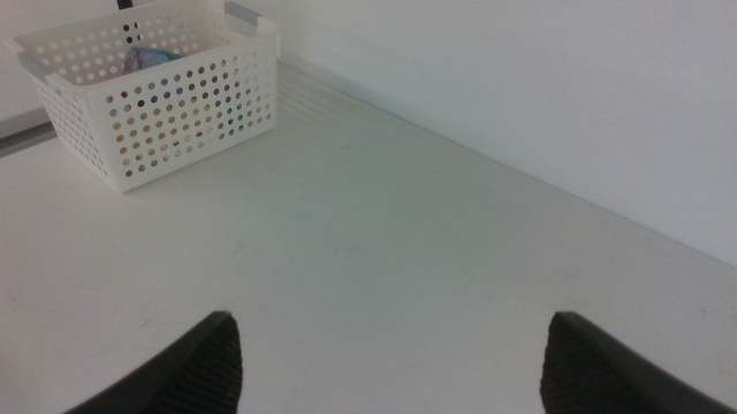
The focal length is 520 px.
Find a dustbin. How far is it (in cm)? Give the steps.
Position in the image: (161, 104)
Endpoints: (51, 118), (276, 64)
Apparent size = √((276 − 51)² + (118 − 64)²) = 231 px
Real size ≈ 27.0 cm
Depth = focal length × real size ÷ apparent size = 520 × 27.0 ÷ 231 = 60.8 cm
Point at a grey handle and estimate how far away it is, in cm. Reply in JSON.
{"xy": [249, 17], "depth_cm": 69.2}
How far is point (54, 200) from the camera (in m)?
0.610
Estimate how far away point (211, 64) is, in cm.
59.2
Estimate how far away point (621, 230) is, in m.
0.603
